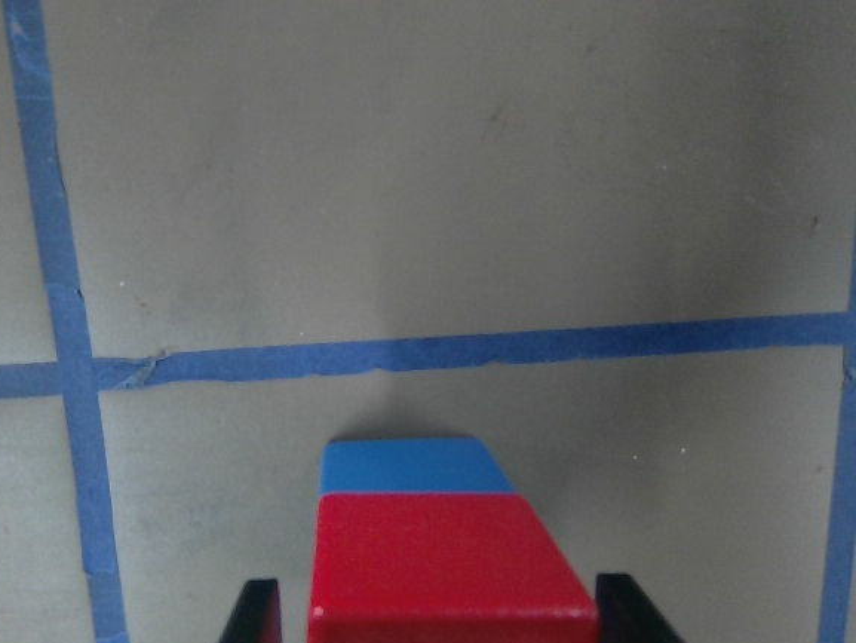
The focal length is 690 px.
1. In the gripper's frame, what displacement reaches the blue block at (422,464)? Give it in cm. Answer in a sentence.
Using the gripper's own axes, the move from the fingertips to the blue block at (422,464) is 0.1 centimetres to the left, 2.4 centimetres up and 3.4 centimetres forward.
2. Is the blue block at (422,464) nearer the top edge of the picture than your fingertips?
Yes.
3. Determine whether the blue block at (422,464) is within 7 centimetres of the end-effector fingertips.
yes
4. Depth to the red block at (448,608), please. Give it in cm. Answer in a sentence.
Seen from the camera, the red block at (448,608) lies at a depth of 12.8 centimetres.
